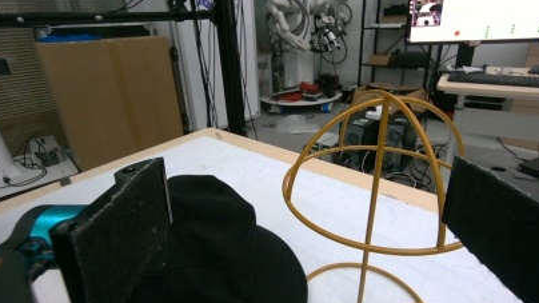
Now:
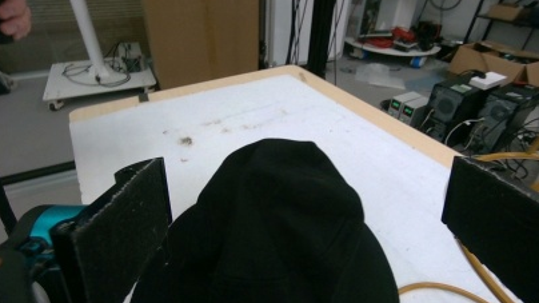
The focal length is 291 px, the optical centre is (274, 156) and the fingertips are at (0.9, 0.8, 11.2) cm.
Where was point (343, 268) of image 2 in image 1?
[242, 256]
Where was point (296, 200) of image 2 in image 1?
[199, 215]
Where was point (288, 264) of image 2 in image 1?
[200, 261]
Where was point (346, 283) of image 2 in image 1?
[247, 266]
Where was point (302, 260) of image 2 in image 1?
[210, 256]
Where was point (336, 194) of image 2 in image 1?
[230, 205]
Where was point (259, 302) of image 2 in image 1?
[178, 291]
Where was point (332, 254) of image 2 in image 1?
[233, 247]
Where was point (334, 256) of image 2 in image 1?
[234, 249]
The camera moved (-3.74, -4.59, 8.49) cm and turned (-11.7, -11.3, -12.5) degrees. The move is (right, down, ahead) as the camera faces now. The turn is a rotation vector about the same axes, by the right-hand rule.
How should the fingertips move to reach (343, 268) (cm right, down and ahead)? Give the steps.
Match in image 1: (242, 256)
Lens distortion: small
Without the rotation = (242, 256) rotated by (11.7, 11.3, 12.5) degrees = (286, 190)
Disparity in y = 190 − 268 = -78 px
Pixels from centre = 190 − 156 = 34 px
Depth = (focal length × move down − pixels from centre × move ahead) / disparity = (291 × (-4.59) − 34 × 8.49) / (-78) = (-1335.69 − 288.66) / (-78) = -1624.35 / (-78) = 20.8 cm
Right of the camera = (x − centre x) × depth / focal length = (343 − 274) × 20.8 / 291 = 4.9 cm
Down from the camera = (y − centre y) × depth / focal length = (268 − 156) × 20.8 / 291 = 8.0 cm
Offset = (right, down, depth) − fingertips = (4.9, 8.0, 20.8) − (0.9, 0.8, 11.2) = (4.0, 7.2, 9.6) cm
Between the fingers? no
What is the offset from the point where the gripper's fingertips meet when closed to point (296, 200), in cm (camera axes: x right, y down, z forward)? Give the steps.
Match in image 1: (199, 215)
Lens distortion: small
Without the rotation = (199, 215) rotated by (11.7, 11.3, 12.5) degrees = (254, 144)
Disparity in y = 144 − 200 = -56 px
Pixels from centre = 144 − 156 = -12 px
Depth = (focal length × move down − pixels from centre × move ahead) / disparity = (291 × (-4.59) − (-12) × 8.49) / (-56) = (-1335.69 − (-101.88)) / (-56) = -1233.81 / (-56) = 22.0 cm
Right of the camera = (x − centre x) × depth / focal length = (296 − 274) × 22.0 / 291 = 1.7 cm
Down from the camera = (y − centre y) × depth / focal length = (200 − 156) × 22.0 / 291 = 3.3 cm
Offset = (right, down, depth) − fingertips = (1.7, 3.3, 22.0) − (0.9, 0.8, 11.2) = (0.8, 2.5, 10.8) cm
Between the fingers? no
